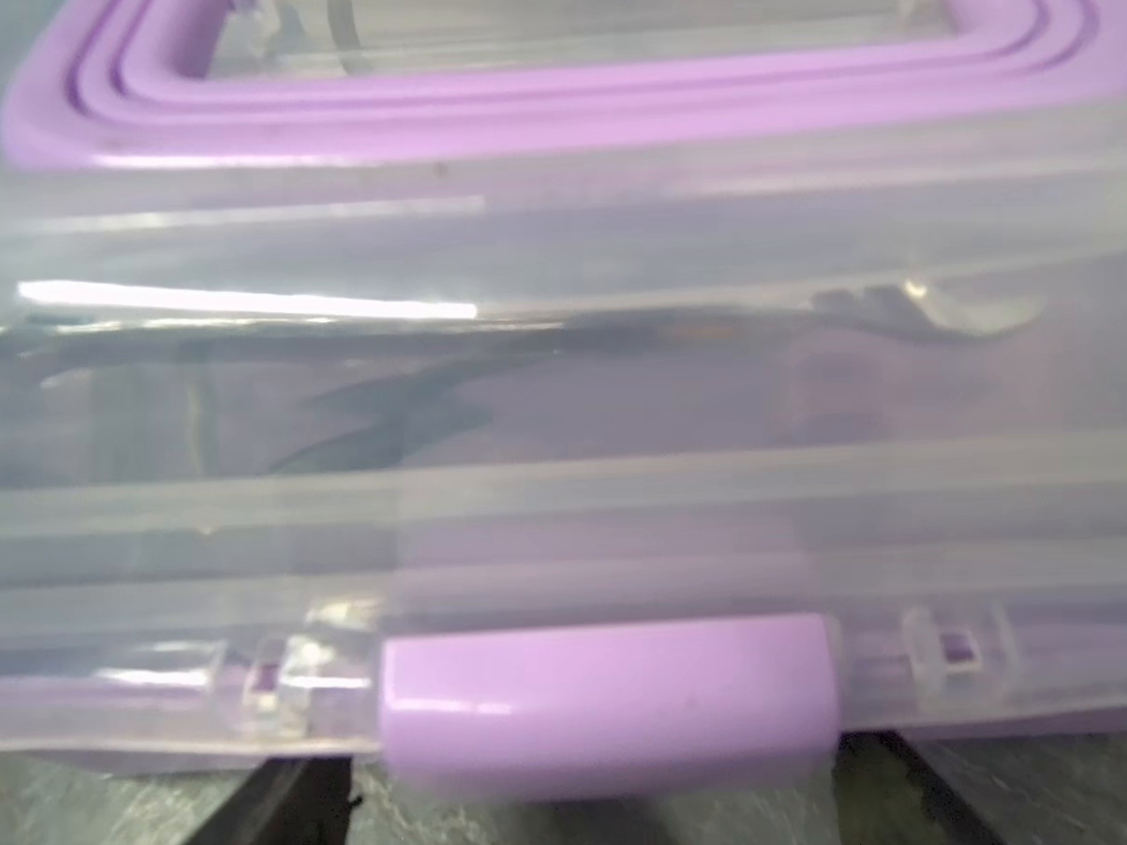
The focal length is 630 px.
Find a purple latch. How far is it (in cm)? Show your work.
Position in the image: (616, 707)
Edge pixels: (381, 723), (839, 697)
Apparent size = sqrt((839 - 381)^2 + (723 - 697)^2) = 459 px
Physical size: about 5.0 cm
Depth = focal length * physical size / apparent size = 630 * 5.0 / 459 = 6.9 cm
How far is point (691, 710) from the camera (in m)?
0.07
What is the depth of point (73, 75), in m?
0.07
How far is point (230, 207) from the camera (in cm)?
7.8
